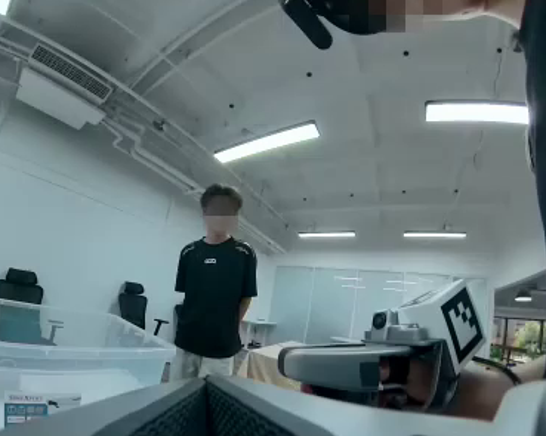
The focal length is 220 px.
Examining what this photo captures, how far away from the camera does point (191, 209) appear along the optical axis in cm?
382.3

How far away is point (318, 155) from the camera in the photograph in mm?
3917

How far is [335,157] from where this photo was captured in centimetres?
391.6

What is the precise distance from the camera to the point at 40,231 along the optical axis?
5.219 ft

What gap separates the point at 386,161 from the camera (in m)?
3.87

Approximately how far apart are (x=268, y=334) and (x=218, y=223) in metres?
5.11

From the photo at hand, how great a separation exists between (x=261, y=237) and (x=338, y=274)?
2143mm

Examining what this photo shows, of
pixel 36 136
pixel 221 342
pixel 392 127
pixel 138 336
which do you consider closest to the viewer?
pixel 138 336

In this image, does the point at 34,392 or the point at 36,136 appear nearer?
the point at 34,392

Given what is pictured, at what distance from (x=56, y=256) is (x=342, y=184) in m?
4.84

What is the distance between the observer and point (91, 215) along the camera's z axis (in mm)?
2178

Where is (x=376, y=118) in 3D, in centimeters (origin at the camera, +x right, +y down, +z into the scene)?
(143.1, -135.3, 307.0)

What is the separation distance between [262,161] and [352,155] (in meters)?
1.52

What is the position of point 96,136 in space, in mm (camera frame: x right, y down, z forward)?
(-2201, -1211, 2355)

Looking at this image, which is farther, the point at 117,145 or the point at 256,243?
the point at 256,243

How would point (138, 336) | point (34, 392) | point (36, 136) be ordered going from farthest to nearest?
point (36, 136) > point (138, 336) > point (34, 392)

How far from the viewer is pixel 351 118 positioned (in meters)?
3.12

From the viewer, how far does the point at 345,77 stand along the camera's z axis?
2.53 metres

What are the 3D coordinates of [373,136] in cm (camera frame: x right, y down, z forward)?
(150.4, -121.4, 338.7)

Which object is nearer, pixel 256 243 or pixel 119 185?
pixel 119 185

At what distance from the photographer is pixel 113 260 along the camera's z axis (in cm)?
235.6

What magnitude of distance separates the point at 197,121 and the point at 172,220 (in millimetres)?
1589

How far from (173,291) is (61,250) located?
1.87 meters
